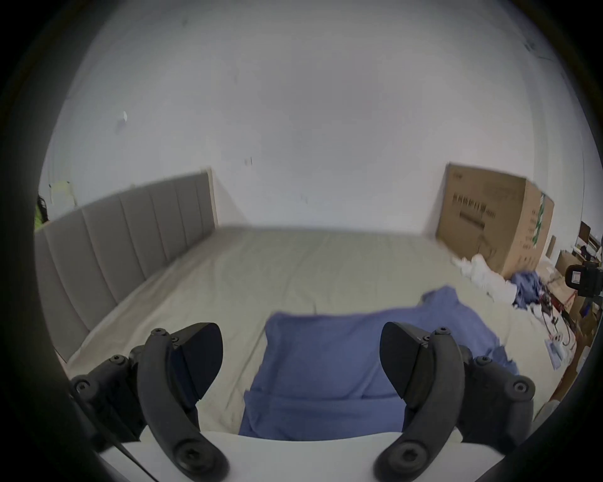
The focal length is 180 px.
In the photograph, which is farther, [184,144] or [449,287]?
[184,144]

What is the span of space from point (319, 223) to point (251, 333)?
804mm

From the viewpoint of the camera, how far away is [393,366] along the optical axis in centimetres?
7.2

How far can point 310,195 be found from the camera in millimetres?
1015

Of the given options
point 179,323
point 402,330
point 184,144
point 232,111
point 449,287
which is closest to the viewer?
point 402,330

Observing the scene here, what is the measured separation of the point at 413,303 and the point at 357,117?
3.098 feet

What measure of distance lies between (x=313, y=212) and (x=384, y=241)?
0.439 m

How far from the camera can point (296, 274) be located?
61.2 cm

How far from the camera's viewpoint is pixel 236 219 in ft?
3.674

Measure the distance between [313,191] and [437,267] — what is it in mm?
767

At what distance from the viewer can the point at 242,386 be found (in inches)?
10.02

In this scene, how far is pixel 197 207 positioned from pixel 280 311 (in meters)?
0.765

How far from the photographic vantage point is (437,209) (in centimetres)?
95.1

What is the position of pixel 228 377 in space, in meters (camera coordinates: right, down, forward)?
(-0.147, 0.272, 0.268)

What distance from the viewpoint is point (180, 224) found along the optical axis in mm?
741

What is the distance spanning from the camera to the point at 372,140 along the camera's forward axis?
0.845m

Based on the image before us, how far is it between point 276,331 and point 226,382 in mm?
169

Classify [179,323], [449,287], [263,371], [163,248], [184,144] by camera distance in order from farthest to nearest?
[184,144], [163,248], [449,287], [179,323], [263,371]

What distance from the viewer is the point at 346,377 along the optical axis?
280 mm

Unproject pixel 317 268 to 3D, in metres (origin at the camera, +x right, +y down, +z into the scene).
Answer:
(0.056, 0.100, 0.648)

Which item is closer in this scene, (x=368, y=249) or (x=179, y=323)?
(x=179, y=323)

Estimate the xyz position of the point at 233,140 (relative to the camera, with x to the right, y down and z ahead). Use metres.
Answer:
(-0.411, -0.608, 0.912)

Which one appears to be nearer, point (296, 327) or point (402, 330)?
point (402, 330)
